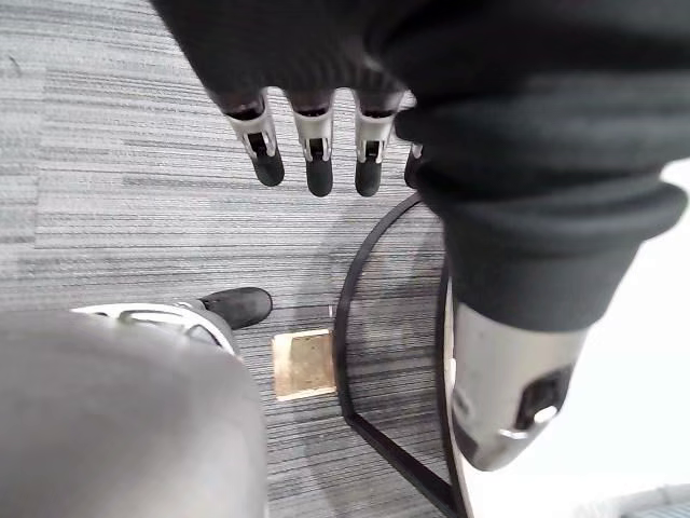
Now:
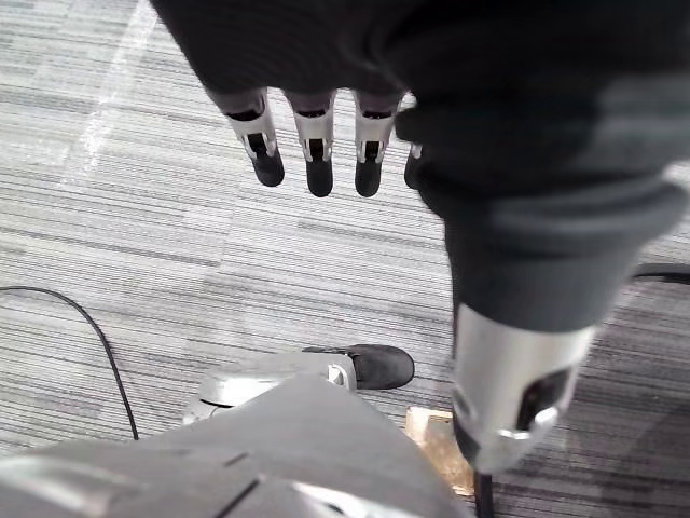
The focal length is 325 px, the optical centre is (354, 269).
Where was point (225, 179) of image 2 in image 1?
[20, 139]
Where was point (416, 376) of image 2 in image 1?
[275, 308]
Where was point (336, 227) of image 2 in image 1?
[170, 179]
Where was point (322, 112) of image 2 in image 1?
on the gripper
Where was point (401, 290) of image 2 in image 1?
[250, 234]
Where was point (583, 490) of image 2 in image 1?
[421, 364]
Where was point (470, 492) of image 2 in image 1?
[336, 390]
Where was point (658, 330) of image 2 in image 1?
hidden
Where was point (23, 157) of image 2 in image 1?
out of view
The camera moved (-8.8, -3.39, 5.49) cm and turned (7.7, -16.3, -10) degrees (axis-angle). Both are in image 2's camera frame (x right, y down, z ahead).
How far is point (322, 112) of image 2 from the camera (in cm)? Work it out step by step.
Same point in image 1: it moves with the camera, so can't triangulate
Depth ~ 13.2 cm
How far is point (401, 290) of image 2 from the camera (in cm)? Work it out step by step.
Same point in image 1: (250, 234)
Lens distortion: small
Without the rotation = (250, 234) rotated by (-7.7, 16.3, 10) degrees = (349, 270)
Disparity in x = 349 - 401 = -52 px
Pixels from centre = 349 - 354 = -5 px
Depth = (focal length * move right - pixels from centre * move ahead) / disparity = (325 * (-8.8) - (-5) * 5.49) / (-52) = (-2860 - (-27.45)) / (-52) = -2832.55 / (-52) = 54.5 cm
